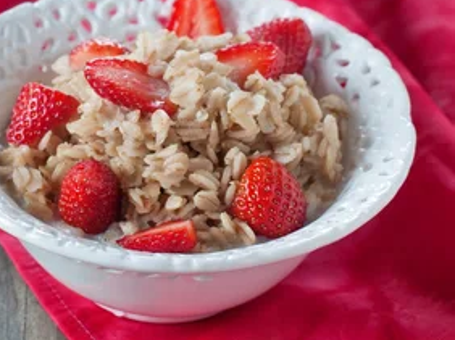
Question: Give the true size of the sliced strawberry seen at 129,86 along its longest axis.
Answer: 3 cm.

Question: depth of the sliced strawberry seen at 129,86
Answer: 75 cm.

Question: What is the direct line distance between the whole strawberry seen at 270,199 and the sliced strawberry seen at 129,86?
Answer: 7 cm.

